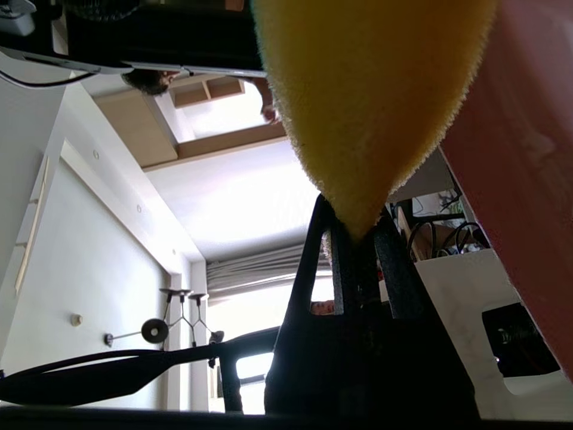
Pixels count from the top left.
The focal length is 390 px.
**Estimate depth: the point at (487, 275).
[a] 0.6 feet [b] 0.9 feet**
[b]

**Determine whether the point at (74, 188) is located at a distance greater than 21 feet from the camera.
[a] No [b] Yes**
[a]

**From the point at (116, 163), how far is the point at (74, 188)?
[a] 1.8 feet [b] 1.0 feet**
[a]

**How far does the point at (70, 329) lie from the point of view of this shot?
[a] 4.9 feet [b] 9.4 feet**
[b]

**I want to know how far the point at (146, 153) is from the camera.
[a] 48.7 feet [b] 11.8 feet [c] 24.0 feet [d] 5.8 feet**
[b]

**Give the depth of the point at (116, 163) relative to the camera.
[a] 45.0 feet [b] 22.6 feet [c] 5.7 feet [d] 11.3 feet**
[d]

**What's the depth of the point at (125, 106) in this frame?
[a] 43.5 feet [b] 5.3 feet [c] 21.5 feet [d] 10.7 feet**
[d]

